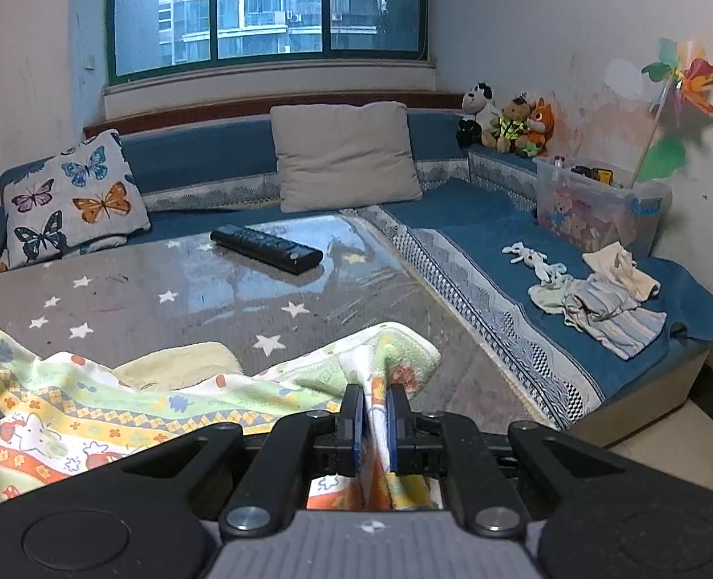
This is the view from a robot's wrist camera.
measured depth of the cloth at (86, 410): 191 mm
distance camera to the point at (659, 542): 39 mm
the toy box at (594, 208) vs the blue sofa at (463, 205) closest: the toy box
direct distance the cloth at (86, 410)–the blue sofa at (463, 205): 1610 mm
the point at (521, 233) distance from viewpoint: 1301 mm
